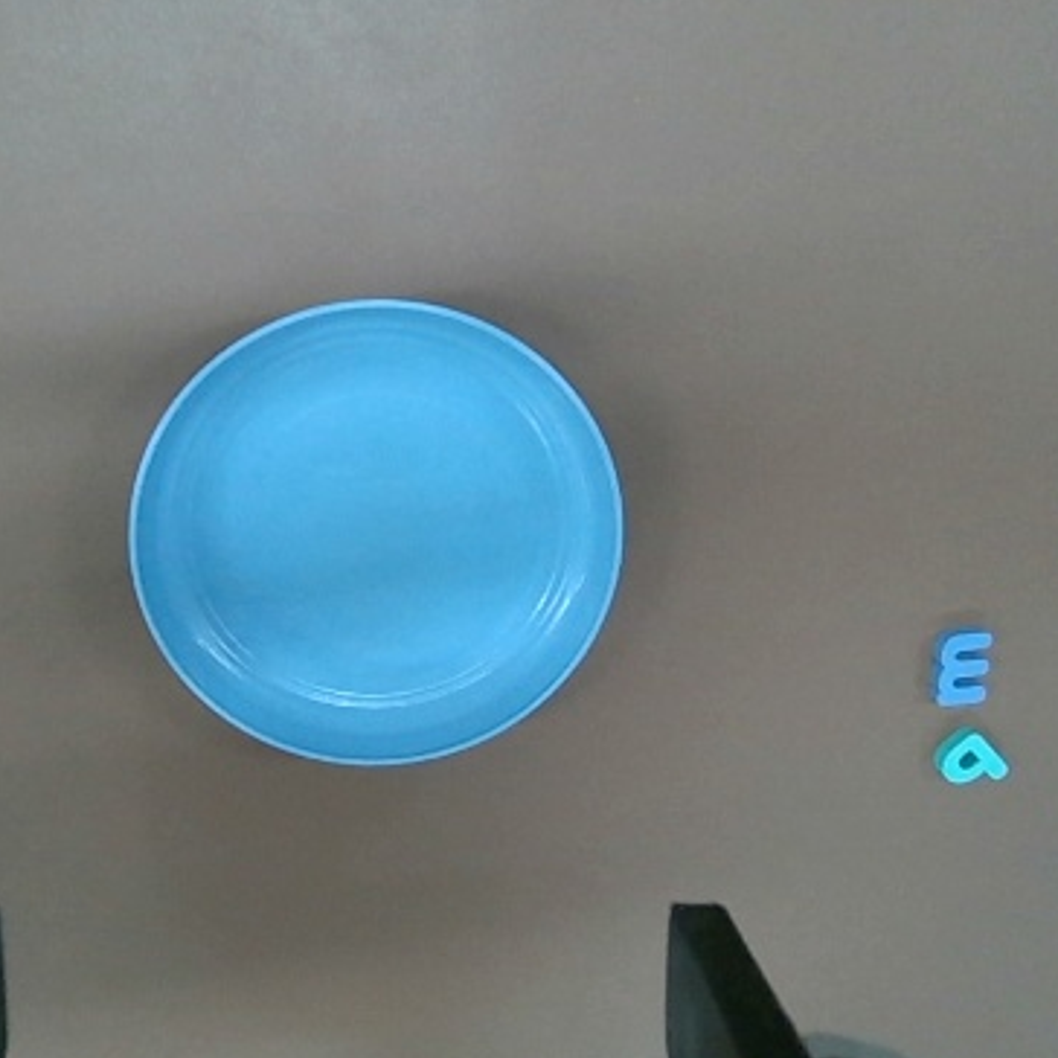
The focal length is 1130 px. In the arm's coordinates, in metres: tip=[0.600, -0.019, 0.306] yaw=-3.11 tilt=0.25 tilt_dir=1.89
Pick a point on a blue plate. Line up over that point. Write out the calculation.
Blue plate: pixel (379, 504)
Going straight down, the gripper lands at: (326, 412)
Error right in the image ≈ 0.020 m
Error up in the image ≈ -0.039 m
Image right, in the arm's axes = (cos(yaw), sin(yaw)) = (cos(-3.11), sin(-3.11)) = (-1.000, -0.032)
Image up, in the arm's axes = (-sin(yaw), cos(yaw)) = (0.032, -1.000)
Move = error right * image right + error up * image up = 0.020 * (-1.000, -0.032) + (-0.039) * (0.032, -1.000) = (-0.021, 0.038) m
Target = tip + move = (0.600, -0.019) + (-0.021, 0.038) = (0.579, 0.019) m
Distance to move = sqrt((-0.021)^2 + 0.038^2) = 0.043 m
Lined up before the move (within 0.02 m)? 0.043 >= 0.02, so no
